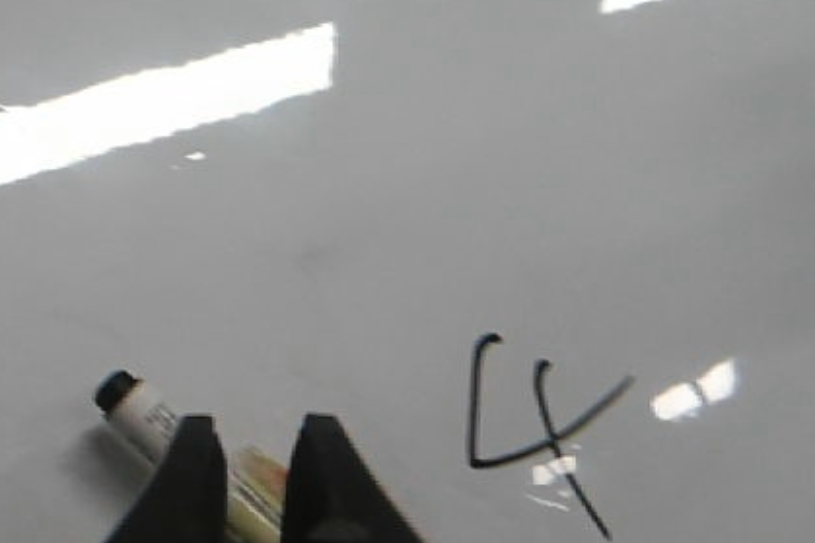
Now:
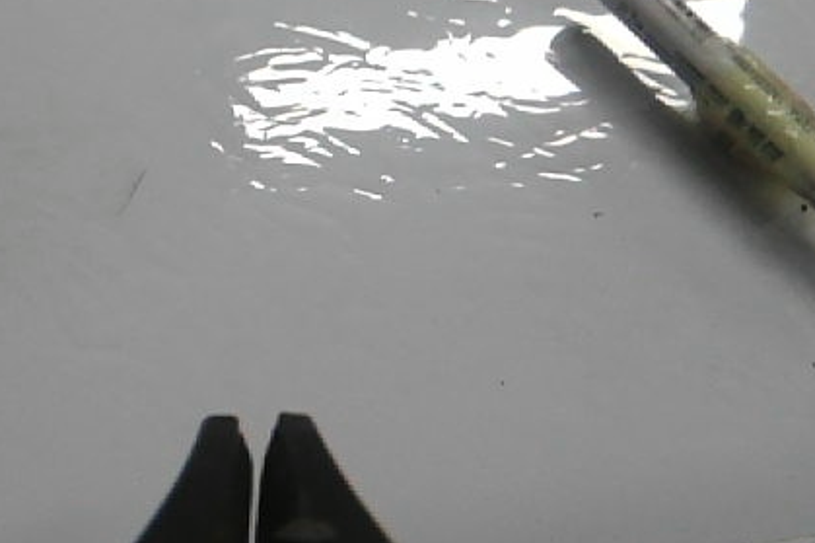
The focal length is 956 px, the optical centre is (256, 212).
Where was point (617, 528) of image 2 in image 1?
out of view
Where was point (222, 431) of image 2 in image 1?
on the gripper
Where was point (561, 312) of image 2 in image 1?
out of view
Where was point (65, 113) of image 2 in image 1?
out of view
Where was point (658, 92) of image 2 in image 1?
hidden
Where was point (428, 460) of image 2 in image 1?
out of view
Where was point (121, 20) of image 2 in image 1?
out of view
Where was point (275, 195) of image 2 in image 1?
out of view
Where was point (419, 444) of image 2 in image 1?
out of view
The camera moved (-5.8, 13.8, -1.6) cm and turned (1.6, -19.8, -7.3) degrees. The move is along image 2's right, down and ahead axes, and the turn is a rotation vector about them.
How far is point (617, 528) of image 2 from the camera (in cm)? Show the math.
Same point in image 1: out of view, so can't triangulate
Estimated depth: about 26.1 cm
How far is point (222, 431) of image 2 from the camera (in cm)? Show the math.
Same point in image 1: it moves with the camera, so can't triangulate
Estimated depth: about 11.2 cm
